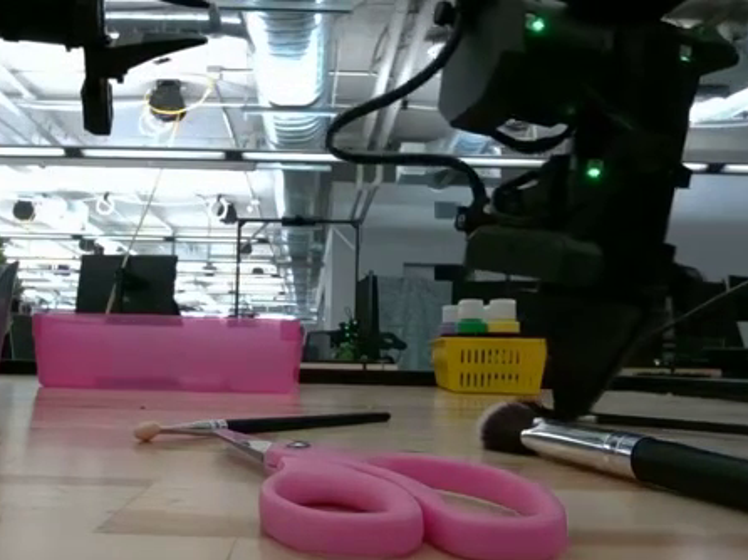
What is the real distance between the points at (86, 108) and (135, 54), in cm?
5.7
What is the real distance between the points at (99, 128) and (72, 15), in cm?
8.2
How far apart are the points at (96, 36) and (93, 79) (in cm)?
3.3
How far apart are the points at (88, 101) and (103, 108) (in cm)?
1.2
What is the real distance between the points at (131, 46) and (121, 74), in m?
0.022
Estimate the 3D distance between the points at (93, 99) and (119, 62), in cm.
3.6
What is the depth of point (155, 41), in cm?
42.4
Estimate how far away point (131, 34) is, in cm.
43.7
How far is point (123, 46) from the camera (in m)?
0.412
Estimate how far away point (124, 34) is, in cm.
43.7
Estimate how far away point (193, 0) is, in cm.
42.1
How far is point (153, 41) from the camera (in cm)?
42.4
